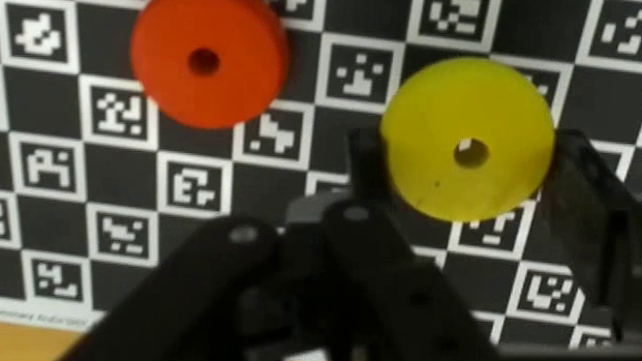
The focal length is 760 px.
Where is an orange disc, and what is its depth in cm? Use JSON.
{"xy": [209, 48], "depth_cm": 17.4}
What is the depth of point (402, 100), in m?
0.159
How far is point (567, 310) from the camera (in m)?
0.212
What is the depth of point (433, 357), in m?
0.086
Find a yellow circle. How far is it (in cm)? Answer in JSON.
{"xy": [466, 120], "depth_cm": 15.6}
